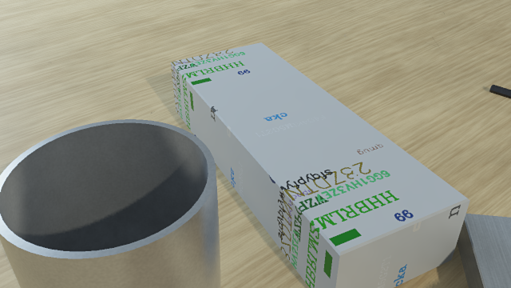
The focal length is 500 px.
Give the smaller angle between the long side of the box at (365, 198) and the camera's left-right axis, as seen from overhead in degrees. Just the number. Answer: 63
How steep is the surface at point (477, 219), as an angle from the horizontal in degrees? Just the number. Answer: 0
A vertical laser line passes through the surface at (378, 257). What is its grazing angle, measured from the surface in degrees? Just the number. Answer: 0
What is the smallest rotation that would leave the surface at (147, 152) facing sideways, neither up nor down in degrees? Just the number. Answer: 0
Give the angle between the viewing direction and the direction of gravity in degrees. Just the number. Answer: 55
